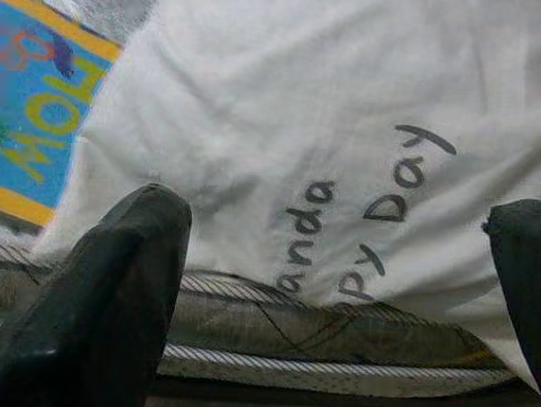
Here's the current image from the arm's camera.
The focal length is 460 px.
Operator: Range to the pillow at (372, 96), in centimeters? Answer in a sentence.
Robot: The pillow at (372, 96) sits 23 centimeters from the camera.
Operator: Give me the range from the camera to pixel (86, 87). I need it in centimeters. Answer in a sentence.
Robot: Relative to the camera, pixel (86, 87) sits at a depth of 34 centimeters.
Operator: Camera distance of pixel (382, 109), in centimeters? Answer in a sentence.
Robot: Measured from the camera, pixel (382, 109) is 23 centimeters away.
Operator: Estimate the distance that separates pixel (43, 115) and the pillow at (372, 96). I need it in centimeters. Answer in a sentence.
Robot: The distance of pixel (43, 115) from the pillow at (372, 96) is about 22 centimeters.
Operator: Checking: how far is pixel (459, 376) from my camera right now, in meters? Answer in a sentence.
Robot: The camera is separated from pixel (459, 376) by 0.35 meters.
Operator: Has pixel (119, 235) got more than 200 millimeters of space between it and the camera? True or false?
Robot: false
